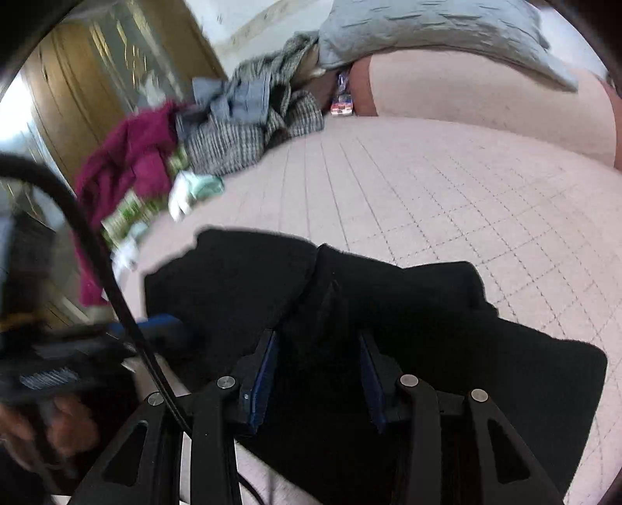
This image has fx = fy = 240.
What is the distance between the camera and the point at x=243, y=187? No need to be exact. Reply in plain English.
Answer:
The distance between the lens and the point at x=243, y=187 is 38 cm.
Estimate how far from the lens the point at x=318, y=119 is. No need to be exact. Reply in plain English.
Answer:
Along the camera's viewing axis, the point at x=318, y=119 is 52 cm out.
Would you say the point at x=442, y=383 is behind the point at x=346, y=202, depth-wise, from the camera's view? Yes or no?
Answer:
No
